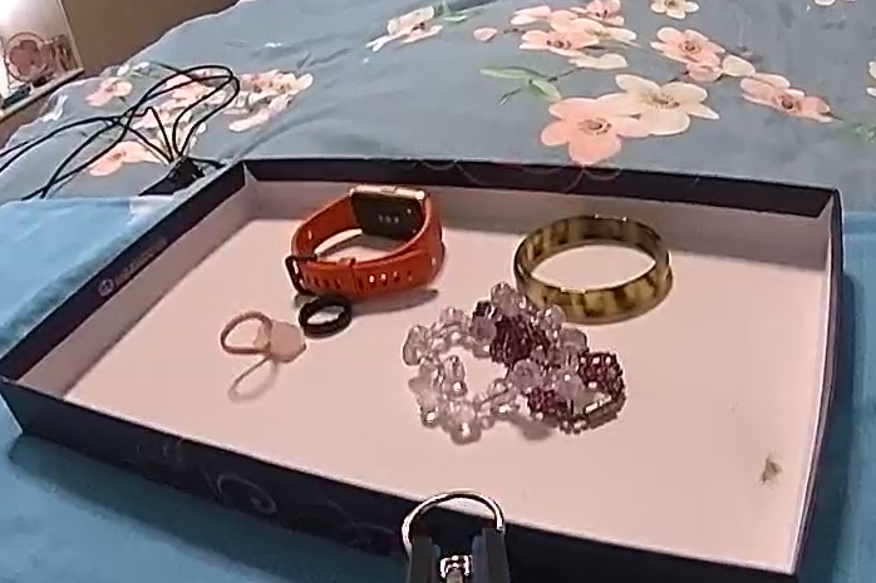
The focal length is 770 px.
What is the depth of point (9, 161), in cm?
93.0
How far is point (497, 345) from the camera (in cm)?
27.7
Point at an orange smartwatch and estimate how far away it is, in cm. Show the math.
Pixel: (384, 213)
Endpoints: (286, 259), (441, 227)
Size in the image = sqrt((441 - 286)^2 + (259 - 227)^2) = 158 px
Actual size ≈ 6.7 cm
Depth = focal length * actual size / size in the image = 770 * 6.7 / 158 = 32.7 cm
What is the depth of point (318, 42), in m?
1.043
